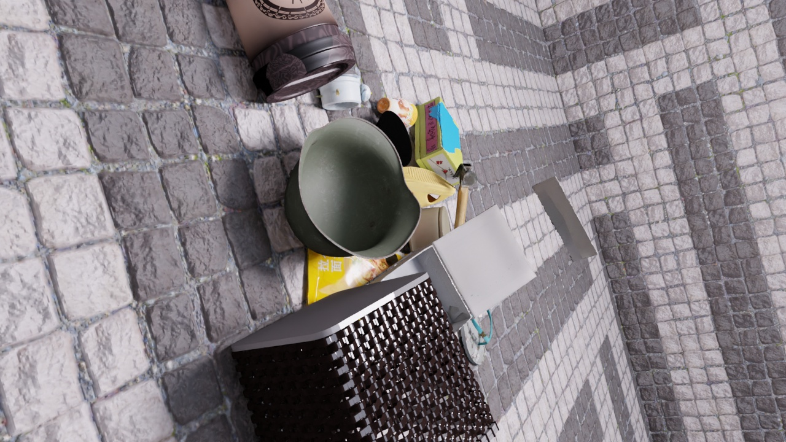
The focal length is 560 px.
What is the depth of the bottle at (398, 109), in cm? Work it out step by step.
Edge pixels: (378, 100), (416, 120)
Real size ≈ 9.6 cm
Size in the image = √((416 − 378)² + (120 − 100)²) = 43 px
Depth = focal length × real size ÷ size in the image = 560 × 9.6 ÷ 43 = 125.0 cm
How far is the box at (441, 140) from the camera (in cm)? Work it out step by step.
Edge pixels: (438, 96), (442, 177)
Real size ≈ 19.7 cm
Size in the image = √((442 − 438)² + (177 − 96)²) = 81 px
Depth = focal length × real size ÷ size in the image = 560 × 19.7 ÷ 81 = 136.2 cm
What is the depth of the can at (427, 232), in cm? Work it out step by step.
Edge pixels: (408, 244), (449, 217)
Real size ≈ 10.8 cm
Size in the image = √((449 − 408)² + (244 − 217)²) = 49 px
Depth = focal length × real size ÷ size in the image = 560 × 10.8 ÷ 49 = 123.4 cm
